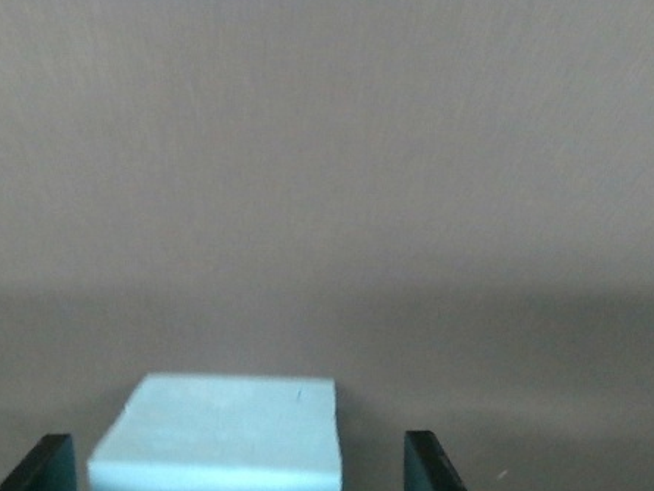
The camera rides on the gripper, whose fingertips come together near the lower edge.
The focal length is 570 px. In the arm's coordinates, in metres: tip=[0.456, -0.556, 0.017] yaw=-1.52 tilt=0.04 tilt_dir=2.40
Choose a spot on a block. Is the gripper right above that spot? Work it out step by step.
Block: pixel (216, 482)
Going straight down, the gripper lands at: (242, 470)
Gap right in the image ≈ -0.002 m
Gap up in the image ≈ 0.012 m, ignoring height (the point only appears below the landing spot because of the viewpoint)
Image right, in the arm's axes = (cos(yaw), sin(yaw)) = (cos(-1.52), sin(-1.52)) = (0.051, -0.999)
Image up, in the arm's axes = (-sin(yaw), cos(yaw)) = (0.999, 0.051)
Move = gap right · image right + gap up · image up = -0.002 · (0.051, -0.999) + 0.012 · (0.999, 0.051) = (0.012, 0.003) m
Goal = tip + move = (0.456, -0.556) + (0.012, 0.003) = (0.468, -0.553) m
Length of the move = √(0.012² + 0.003²) = 0.012 m
Lined up (within 0.02 m)? 0.012 < 0.02, so yes
